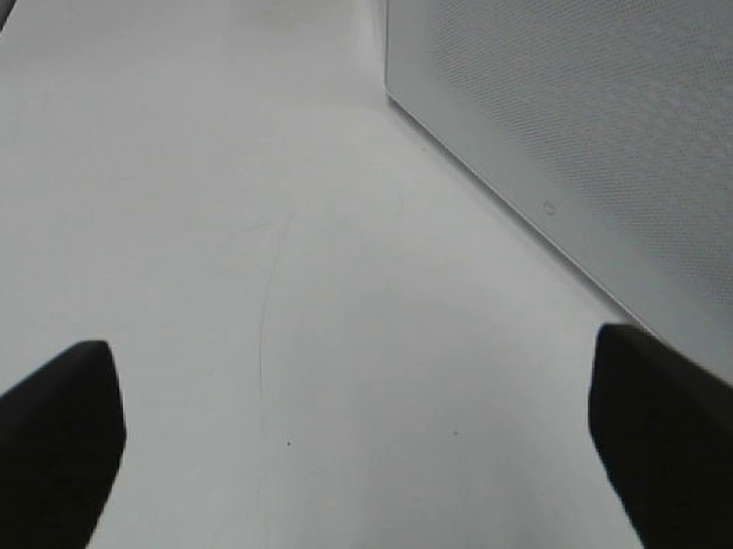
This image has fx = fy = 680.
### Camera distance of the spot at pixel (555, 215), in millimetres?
434mm.

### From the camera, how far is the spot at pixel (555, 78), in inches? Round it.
15in.

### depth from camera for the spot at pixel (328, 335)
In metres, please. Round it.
0.41m.

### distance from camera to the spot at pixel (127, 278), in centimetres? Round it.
44cm.

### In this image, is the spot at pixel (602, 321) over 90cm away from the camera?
No.

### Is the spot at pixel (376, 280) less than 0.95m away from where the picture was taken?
Yes.

